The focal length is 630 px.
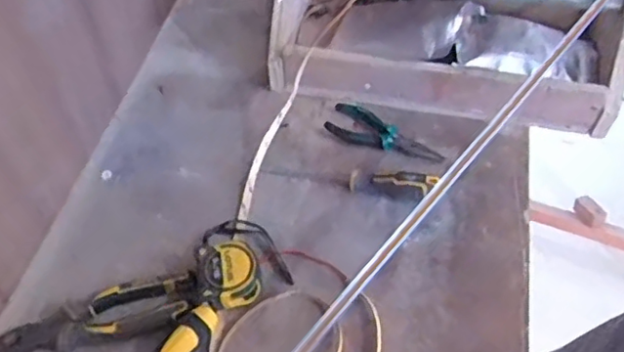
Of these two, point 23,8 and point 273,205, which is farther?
point 273,205

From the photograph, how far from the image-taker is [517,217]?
72.5cm

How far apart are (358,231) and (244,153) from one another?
0.186 metres

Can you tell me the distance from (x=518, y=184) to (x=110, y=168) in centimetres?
49.6

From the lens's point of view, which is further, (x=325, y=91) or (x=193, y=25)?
(x=193, y=25)

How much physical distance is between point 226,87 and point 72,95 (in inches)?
8.63

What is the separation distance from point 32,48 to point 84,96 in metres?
0.120

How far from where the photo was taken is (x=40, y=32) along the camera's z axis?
25.70 inches

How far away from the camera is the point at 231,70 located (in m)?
0.901

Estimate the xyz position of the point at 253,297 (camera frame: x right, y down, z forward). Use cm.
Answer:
(-6.1, 12.7, 65.8)

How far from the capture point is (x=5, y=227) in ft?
2.126

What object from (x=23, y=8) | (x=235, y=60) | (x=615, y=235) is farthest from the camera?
(x=615, y=235)

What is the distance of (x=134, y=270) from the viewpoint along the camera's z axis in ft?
2.298

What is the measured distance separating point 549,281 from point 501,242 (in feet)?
4.134

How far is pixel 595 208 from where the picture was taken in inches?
64.23

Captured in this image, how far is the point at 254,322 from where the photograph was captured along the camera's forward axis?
2.132 ft

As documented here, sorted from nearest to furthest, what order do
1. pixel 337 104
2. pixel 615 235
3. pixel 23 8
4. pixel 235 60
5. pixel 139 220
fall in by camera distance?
1. pixel 23 8
2. pixel 139 220
3. pixel 337 104
4. pixel 235 60
5. pixel 615 235

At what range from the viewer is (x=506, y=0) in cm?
80.4

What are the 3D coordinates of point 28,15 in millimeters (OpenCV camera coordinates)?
(-281, -159, 628)

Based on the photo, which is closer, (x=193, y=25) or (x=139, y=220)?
(x=139, y=220)

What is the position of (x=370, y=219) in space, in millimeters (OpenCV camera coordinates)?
(67, 50, 720)

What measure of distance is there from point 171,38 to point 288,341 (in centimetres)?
49.9

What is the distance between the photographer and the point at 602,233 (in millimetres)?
1570
